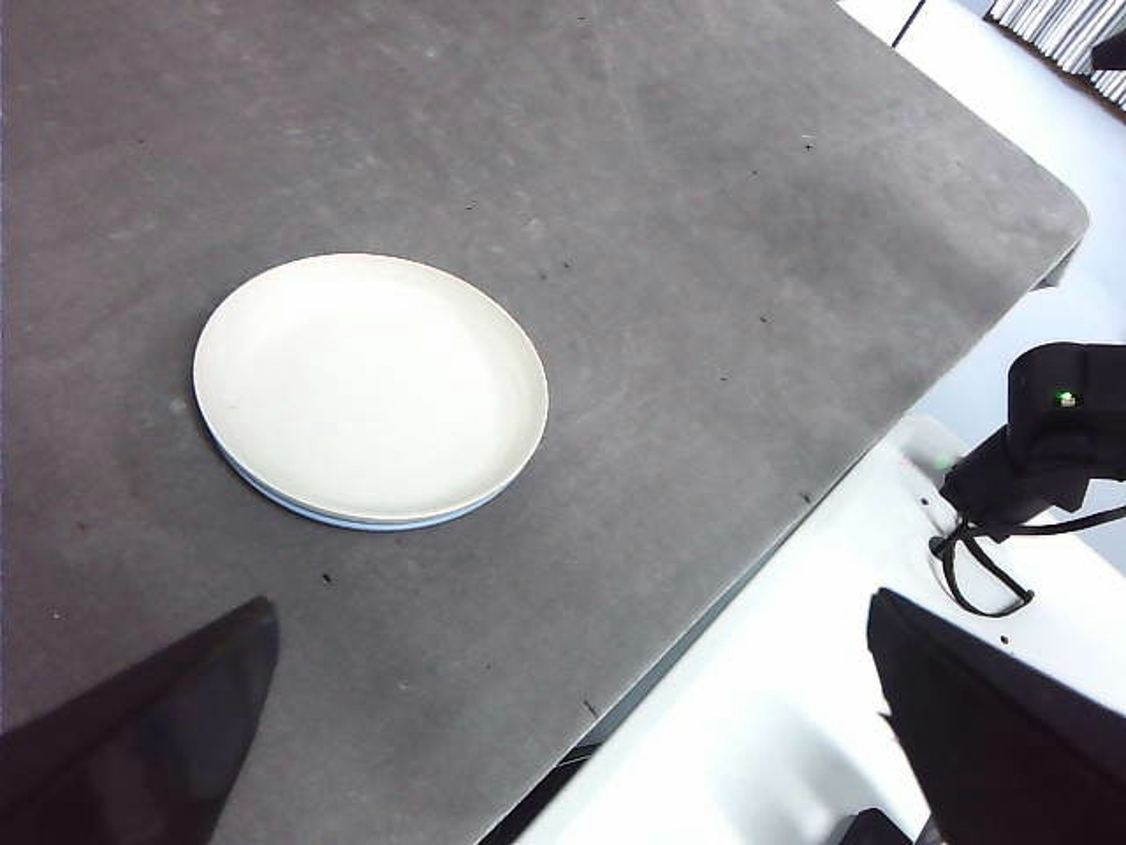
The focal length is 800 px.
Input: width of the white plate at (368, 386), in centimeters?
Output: Measured across, the white plate at (368, 386) comes to 20.9 centimeters.
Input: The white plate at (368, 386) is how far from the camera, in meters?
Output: The white plate at (368, 386) lies at roughly 0.500 meters from the camera.
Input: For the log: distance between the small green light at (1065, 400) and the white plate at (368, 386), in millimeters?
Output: The vector from the small green light at (1065, 400) to the white plate at (368, 386) has a length of 428 millimeters.
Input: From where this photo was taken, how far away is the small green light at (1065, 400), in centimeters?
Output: The small green light at (1065, 400) lies at roughly 48.9 centimeters from the camera.
